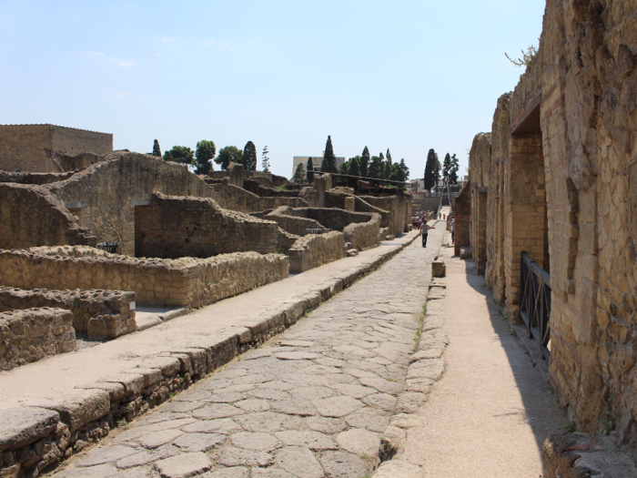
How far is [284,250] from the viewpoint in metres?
15.2

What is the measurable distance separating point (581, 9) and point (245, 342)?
199 inches

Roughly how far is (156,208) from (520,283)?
9.86m

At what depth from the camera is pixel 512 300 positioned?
21.5 ft

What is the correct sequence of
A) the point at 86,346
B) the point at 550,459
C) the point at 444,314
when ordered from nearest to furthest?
the point at 550,459 → the point at 86,346 → the point at 444,314

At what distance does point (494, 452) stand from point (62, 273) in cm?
688

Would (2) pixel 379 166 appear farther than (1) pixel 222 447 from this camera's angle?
Yes

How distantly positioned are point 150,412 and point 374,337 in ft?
11.1

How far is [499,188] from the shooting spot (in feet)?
27.0

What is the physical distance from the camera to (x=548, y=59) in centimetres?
416

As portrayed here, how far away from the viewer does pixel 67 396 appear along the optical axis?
12.7 ft

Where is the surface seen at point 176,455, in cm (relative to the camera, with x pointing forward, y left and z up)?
(354, 102, -155)

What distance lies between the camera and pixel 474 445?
3.19m

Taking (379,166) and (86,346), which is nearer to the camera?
(86,346)

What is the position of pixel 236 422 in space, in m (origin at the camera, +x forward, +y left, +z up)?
(4.13, 0.69, -1.53)

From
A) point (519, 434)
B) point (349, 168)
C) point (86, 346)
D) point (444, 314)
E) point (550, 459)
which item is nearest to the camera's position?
point (550, 459)

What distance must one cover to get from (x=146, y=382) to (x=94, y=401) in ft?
2.19

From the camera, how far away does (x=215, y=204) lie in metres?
12.7

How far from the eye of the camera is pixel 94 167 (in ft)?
39.8

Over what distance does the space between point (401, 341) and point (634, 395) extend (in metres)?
4.60

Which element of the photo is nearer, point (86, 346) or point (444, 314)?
point (86, 346)

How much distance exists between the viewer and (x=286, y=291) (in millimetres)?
9750

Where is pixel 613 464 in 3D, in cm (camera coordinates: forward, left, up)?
(209, -125, -96)
